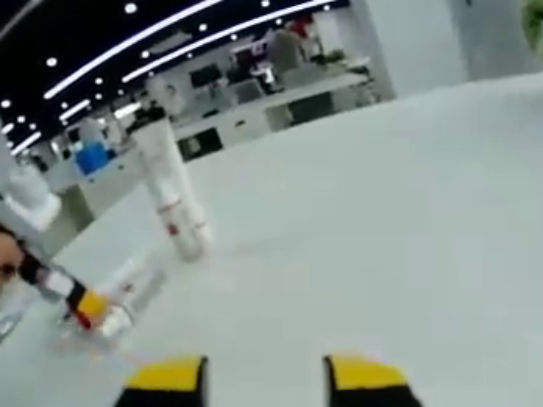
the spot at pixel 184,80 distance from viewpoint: 571.7 centimeters
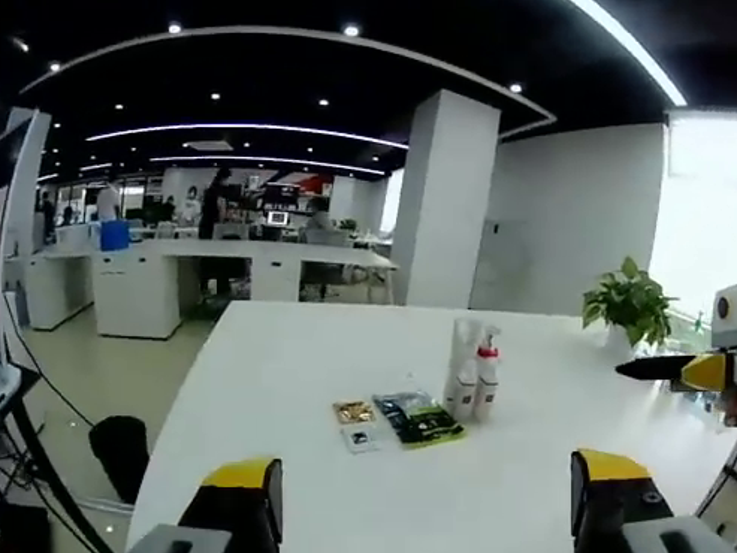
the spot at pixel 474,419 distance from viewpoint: 49.5 centimeters
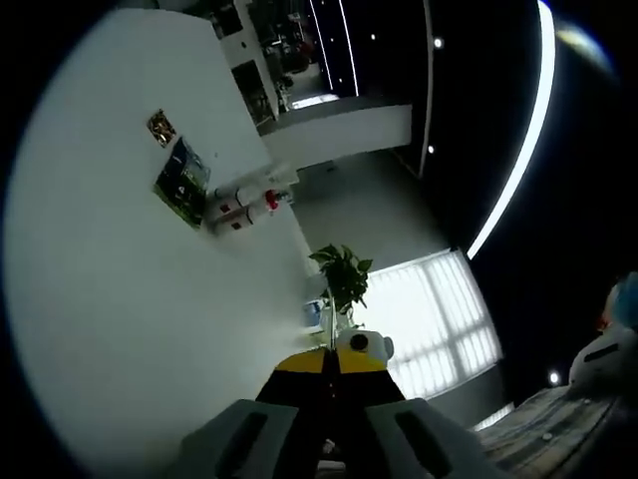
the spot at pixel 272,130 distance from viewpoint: 229.7 centimeters
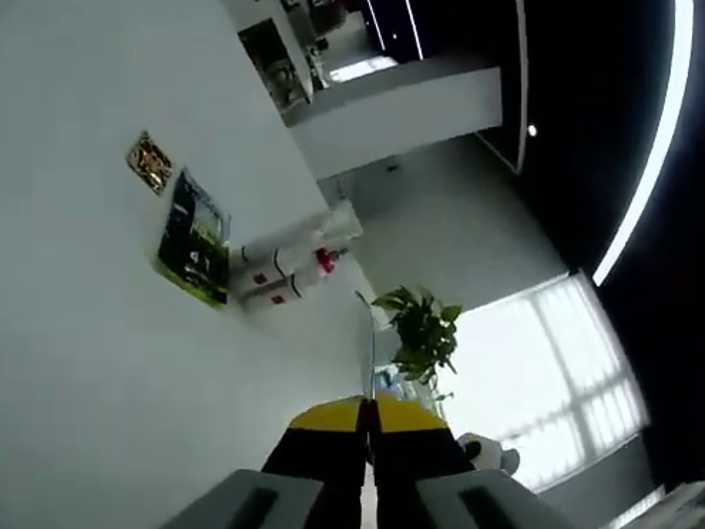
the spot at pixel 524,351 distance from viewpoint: 218.2 centimeters
